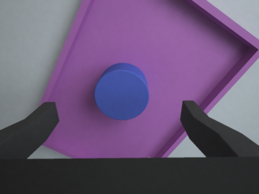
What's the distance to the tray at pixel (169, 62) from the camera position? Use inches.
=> Roughly 7.5 in from the viewpoint.
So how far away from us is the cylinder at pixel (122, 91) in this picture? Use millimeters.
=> About 172 mm from the camera.
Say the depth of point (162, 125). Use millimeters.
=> Somewhere near 226 mm.
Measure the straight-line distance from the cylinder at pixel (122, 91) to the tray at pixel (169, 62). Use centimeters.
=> My estimate is 6.6 cm.
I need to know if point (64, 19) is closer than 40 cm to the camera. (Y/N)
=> Y
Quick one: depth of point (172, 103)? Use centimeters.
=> That's 21.2 cm.
